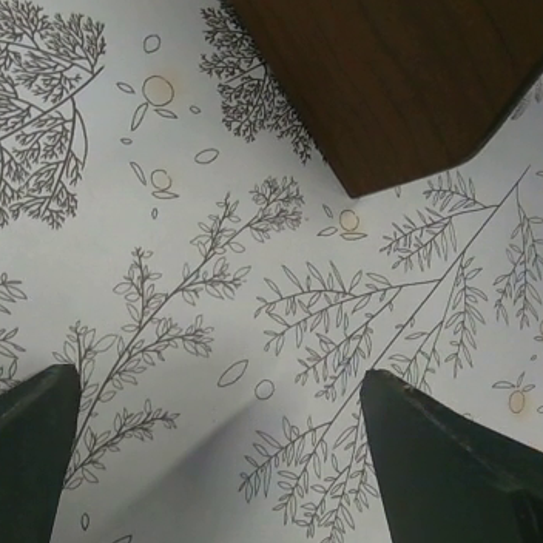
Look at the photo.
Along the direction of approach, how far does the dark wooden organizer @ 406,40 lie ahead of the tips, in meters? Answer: 0.063
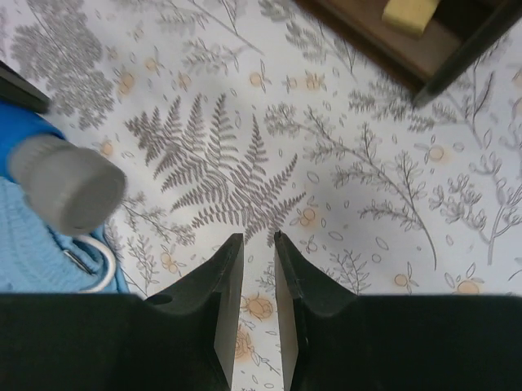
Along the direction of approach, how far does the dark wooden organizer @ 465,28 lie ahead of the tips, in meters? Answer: 0.088
